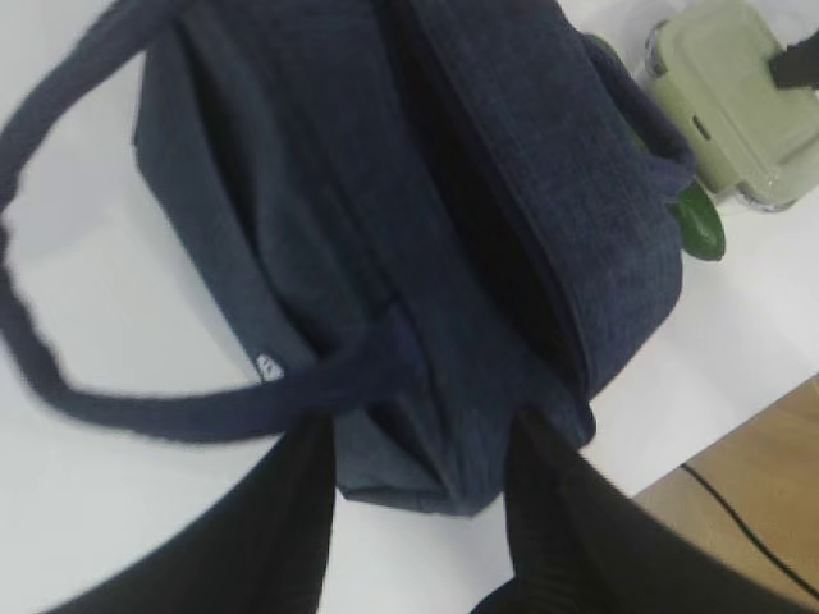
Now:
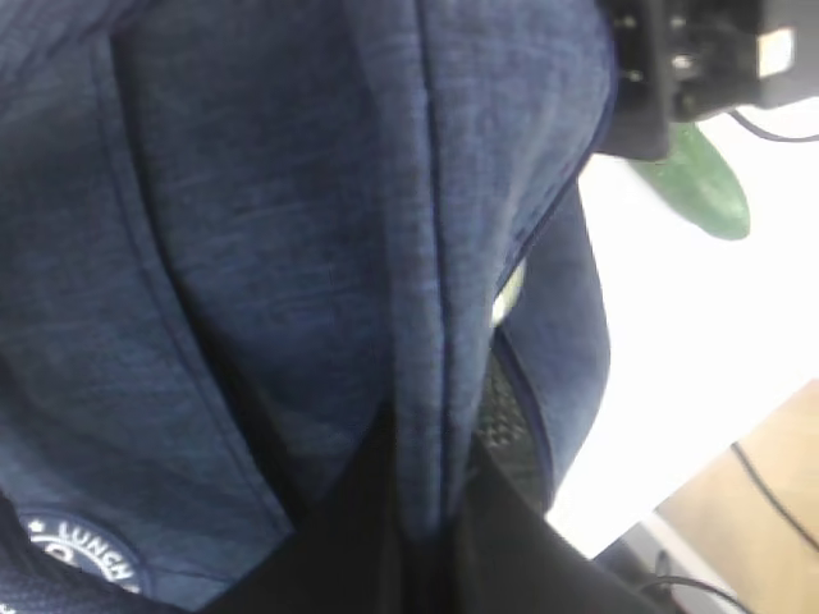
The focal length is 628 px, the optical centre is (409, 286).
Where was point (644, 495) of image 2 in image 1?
[633, 474]
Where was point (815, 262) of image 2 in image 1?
[779, 299]
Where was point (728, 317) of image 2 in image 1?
[707, 330]
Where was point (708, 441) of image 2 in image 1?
[690, 436]
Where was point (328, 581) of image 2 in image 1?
on the gripper
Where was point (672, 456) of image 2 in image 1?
[658, 442]
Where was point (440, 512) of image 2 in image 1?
on the gripper
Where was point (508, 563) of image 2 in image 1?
on the gripper
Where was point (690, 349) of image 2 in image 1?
[674, 351]
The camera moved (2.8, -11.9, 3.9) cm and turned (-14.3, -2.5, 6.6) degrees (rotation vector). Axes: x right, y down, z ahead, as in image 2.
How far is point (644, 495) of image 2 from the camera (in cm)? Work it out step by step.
Same point in image 1: (633, 474)
Lens distortion: small
Corrected for the turn = (633, 474) rotated by (14.3, 2.5, -6.6) degrees = (666, 286)
Disparity in y = 286 − 495 = -209 px
Pixels from centre = 286 − 286 = 0 px
Depth = (focal length × move down − pixels from centre × move ahead) ÷ disparity = (628 × (-11.9) − 0 × 3.9) ÷ (-209) = (-7473.2 − 0) ÷ (-209) = -7473.2 ÷ (-209) = 35.8 cm
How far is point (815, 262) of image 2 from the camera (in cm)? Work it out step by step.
Same point in image 1: (779, 299)
Lens distortion: small
Corrected for the turn = (779, 299) rotated by (14.3, 2.5, -6.6) degrees = (821, 90)
Disparity in y = 90 − 262 = -172 px
Pixels from centre = 90 − 286 = -196 px
Depth = (focal length × move down − pixels from centre × move ahead) ÷ disparity = (628 × (-11.9) − (-196) × 3.9) ÷ (-172) = (-7473.2 − (-764.4)) ÷ (-172) = -6708.8 ÷ (-172) = 39.0 cm
